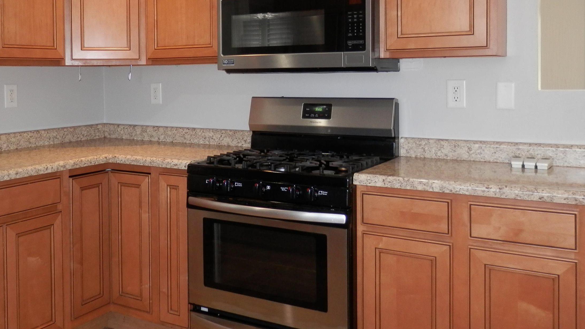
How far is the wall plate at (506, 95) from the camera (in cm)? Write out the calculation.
Edges: (505, 82), (505, 108)
Physical size: about 11.3 cm
Size in the image = 108 - 82 = 26 px
Focal length: about 590 px
Distance = focal length * physical size / size in the image = 590 * 11.3 / 26 = 256.4 cm
